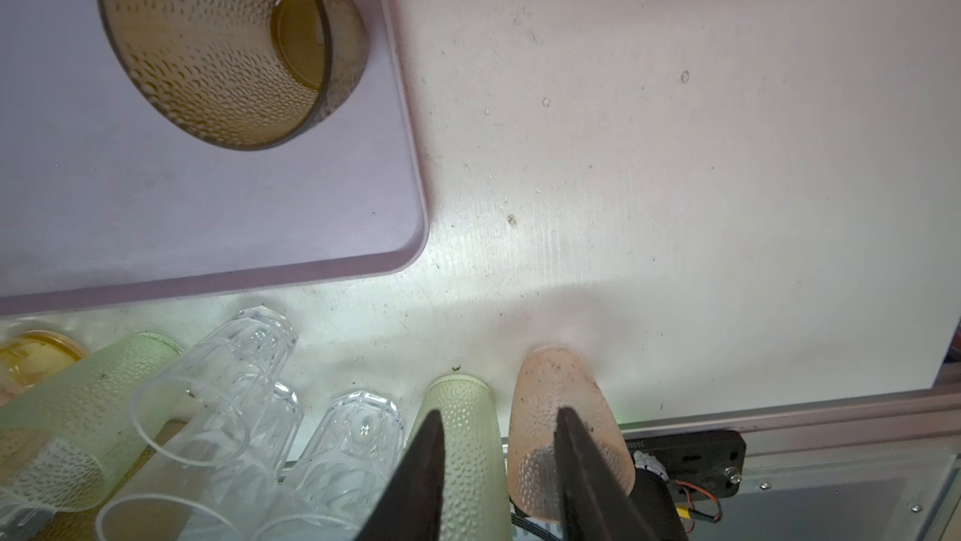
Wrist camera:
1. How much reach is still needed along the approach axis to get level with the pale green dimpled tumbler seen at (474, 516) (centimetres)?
about 4.4 centimetres
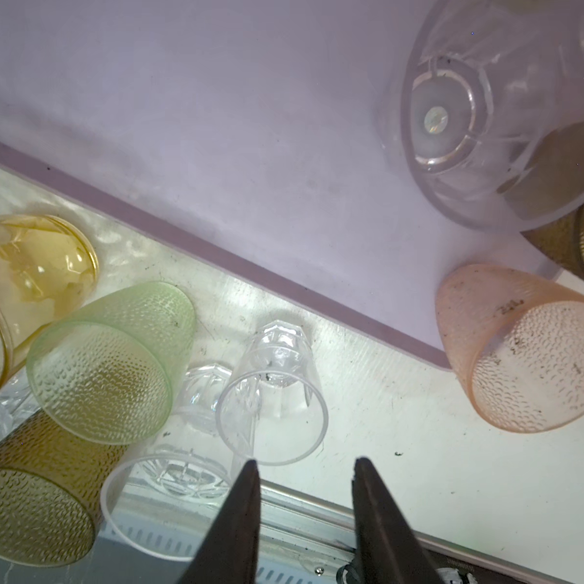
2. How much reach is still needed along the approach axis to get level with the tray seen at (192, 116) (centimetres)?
about 15.0 centimetres
